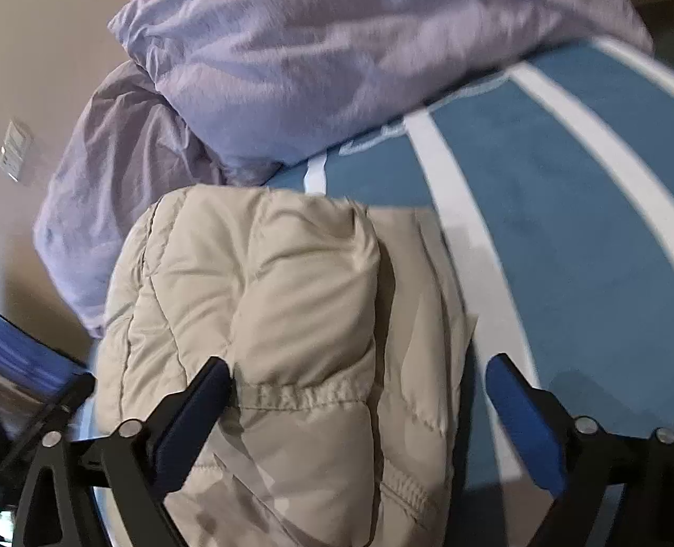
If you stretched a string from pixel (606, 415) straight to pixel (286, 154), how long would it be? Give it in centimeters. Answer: 39.7 cm
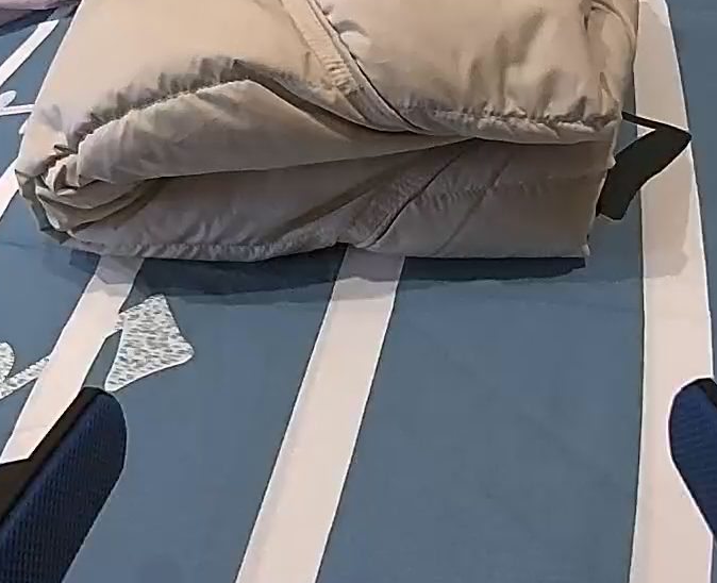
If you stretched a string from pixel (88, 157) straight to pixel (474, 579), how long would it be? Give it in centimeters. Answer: 21.4 cm
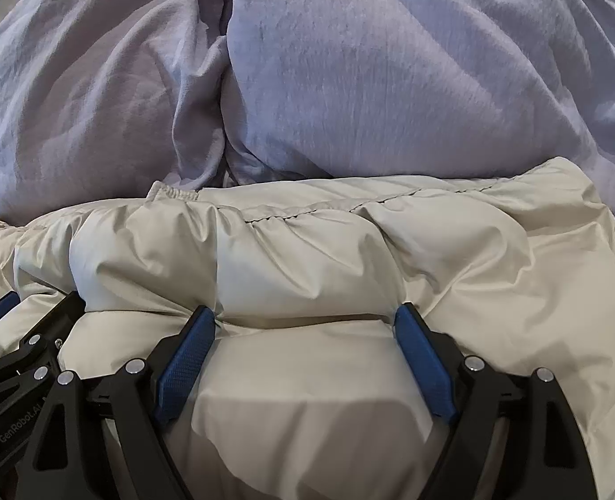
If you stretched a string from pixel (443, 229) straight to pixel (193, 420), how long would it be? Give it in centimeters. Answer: 11.5 cm
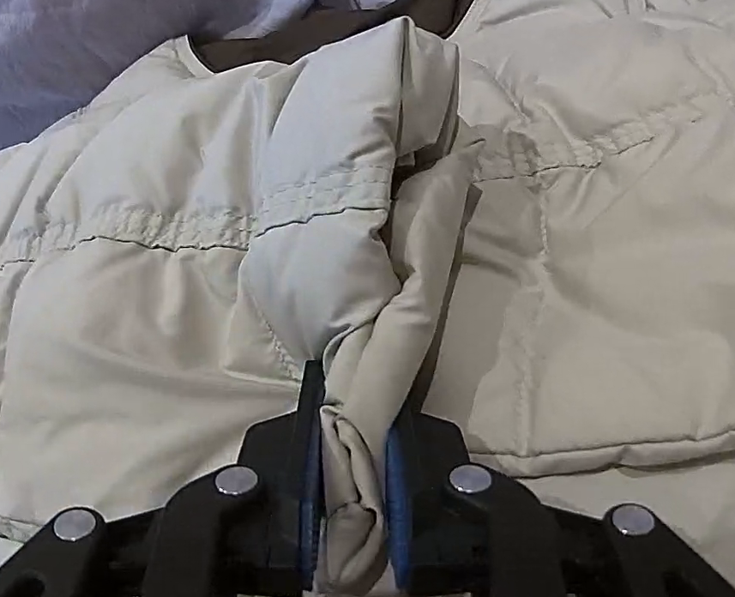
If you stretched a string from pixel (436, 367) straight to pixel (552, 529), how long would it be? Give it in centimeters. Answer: 5.5 cm
